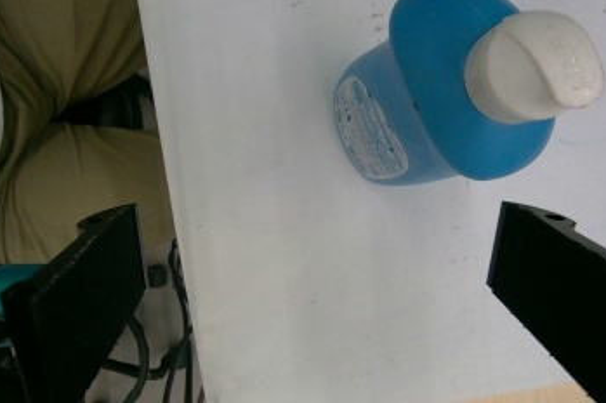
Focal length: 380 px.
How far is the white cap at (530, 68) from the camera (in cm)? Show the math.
Physical size ≈ 3.2 cm
Edges: (513, 16), (547, 117)
Apparent size = √((547 - 513)² + (117 - 16)²) = 107 px
Depth = focal length · physical size / apparent size = 380 · 3.2 / 107 = 11.4 cm
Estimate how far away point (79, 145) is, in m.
0.439
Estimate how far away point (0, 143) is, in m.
0.387
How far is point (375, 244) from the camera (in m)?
0.300
